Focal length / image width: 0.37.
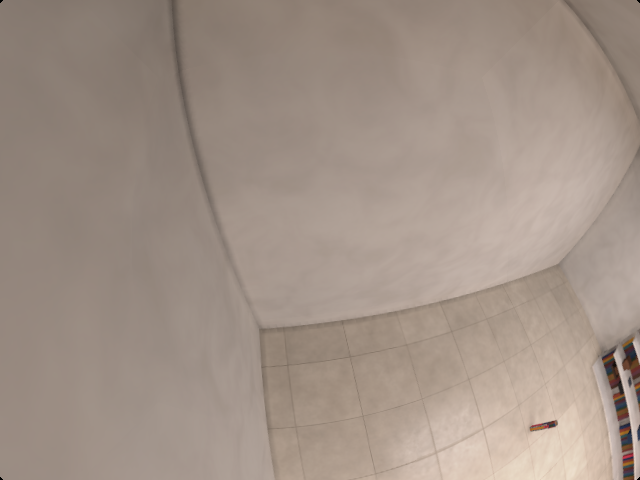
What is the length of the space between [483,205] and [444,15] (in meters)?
1.228

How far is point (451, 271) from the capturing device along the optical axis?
6.563 ft

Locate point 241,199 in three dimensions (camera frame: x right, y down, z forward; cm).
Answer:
(-36.7, -19.0, 107.1)

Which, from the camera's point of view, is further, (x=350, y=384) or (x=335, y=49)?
(x=350, y=384)

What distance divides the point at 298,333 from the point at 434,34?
245.6 cm

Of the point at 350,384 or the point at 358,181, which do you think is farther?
the point at 350,384

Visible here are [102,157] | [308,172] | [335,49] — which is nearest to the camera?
[102,157]

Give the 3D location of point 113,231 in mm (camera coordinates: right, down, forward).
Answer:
(-414, -17, 355)

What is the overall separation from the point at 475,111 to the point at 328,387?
2305 millimetres

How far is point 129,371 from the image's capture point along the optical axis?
325 millimetres

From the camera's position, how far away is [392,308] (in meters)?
2.372

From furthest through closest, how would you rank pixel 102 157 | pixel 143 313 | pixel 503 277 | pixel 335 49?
pixel 503 277 → pixel 335 49 → pixel 143 313 → pixel 102 157

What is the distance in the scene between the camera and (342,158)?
0.996 meters

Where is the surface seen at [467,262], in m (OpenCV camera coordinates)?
(1.374, 0.210, 1.938)

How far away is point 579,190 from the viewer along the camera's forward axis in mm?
1431

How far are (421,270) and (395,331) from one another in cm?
82.2

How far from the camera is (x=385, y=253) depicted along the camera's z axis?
1583mm

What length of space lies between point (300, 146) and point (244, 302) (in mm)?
1249

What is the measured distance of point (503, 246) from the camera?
1873 mm

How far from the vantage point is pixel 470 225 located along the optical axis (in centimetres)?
151.5

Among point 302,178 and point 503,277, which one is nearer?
point 302,178

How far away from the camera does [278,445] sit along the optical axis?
1.495 m

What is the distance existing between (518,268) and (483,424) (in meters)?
2.034
